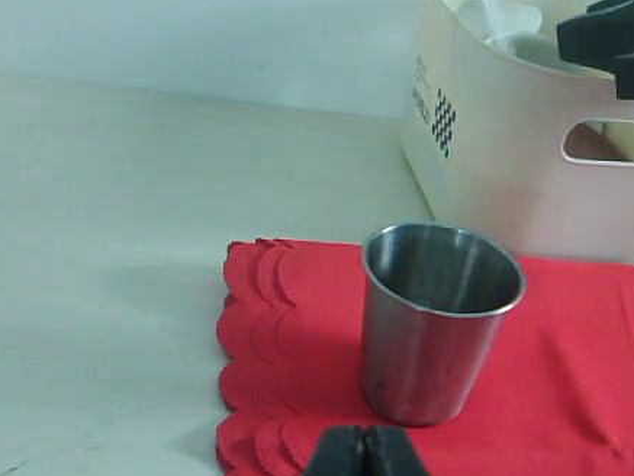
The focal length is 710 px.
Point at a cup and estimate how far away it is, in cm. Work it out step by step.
Location: (444, 285)
Opposite edges: (439, 422), (446, 226)
Size in the image = sqrt((446 - 439)^2 + (422 - 226)^2) = 196 px
Actual size: about 9.6 cm
Depth = focal length * actual size / size in the image = 710 * 9.6 / 196 = 34.8 cm
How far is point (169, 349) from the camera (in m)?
0.380
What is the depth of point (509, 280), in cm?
32.8
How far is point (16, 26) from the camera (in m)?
0.596
